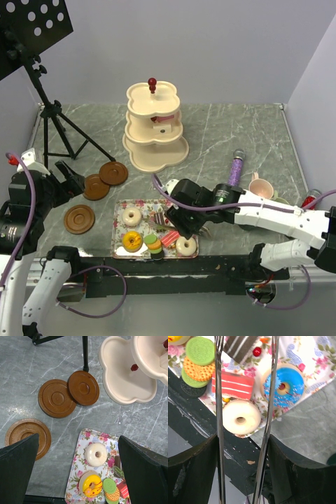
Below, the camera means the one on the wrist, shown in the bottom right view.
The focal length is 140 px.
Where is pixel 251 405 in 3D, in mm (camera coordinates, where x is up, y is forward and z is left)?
(23, 226, 0)

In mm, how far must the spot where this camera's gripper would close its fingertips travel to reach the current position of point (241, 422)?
97

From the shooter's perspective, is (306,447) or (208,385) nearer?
(208,385)

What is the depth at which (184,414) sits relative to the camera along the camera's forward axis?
0.903ft

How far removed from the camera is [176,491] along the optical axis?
6.4 cm

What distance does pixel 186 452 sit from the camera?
92 mm

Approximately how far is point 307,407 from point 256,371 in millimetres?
114

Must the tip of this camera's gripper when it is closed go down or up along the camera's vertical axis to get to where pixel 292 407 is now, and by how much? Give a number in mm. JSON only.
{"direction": "up", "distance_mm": 40}

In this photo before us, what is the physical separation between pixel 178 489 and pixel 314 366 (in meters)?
0.239

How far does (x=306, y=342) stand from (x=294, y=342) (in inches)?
0.72

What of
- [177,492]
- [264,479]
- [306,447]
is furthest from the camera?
[264,479]

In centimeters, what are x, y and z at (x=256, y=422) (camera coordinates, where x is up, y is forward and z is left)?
(-0.4, 24.0, -0.7)

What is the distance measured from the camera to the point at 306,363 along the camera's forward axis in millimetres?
220

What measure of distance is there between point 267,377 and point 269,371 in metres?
0.010

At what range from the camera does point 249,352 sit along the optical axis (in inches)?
8.27

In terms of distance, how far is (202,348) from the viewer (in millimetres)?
205

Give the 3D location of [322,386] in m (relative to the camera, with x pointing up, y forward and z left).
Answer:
(0.053, 0.221, -0.112)

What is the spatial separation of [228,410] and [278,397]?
84mm

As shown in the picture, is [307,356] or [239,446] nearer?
[307,356]

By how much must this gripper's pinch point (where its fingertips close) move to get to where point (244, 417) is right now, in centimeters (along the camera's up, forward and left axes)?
(2.3, 8.2, 0.4)

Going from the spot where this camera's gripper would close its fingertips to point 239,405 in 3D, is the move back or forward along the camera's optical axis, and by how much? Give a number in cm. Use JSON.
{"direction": "forward", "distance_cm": 7.4}

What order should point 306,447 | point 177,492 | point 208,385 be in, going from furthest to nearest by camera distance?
point 306,447 > point 208,385 > point 177,492

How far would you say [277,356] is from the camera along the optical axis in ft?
0.704

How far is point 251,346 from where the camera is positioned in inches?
8.00

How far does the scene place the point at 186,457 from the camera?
82 mm

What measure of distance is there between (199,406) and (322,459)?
283 mm

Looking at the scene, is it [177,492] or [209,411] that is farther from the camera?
[209,411]
